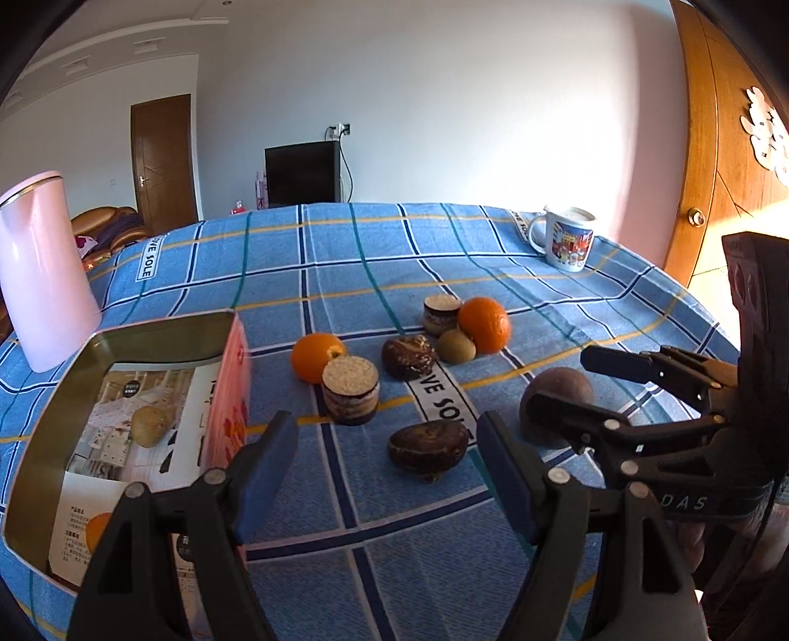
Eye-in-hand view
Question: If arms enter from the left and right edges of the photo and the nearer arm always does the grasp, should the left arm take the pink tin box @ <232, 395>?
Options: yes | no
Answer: yes

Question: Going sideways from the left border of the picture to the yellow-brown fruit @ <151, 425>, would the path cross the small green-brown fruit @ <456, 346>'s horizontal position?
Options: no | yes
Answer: no

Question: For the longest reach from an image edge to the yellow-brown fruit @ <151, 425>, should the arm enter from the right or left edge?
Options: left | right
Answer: right

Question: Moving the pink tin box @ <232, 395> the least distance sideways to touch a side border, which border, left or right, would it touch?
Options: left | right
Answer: left

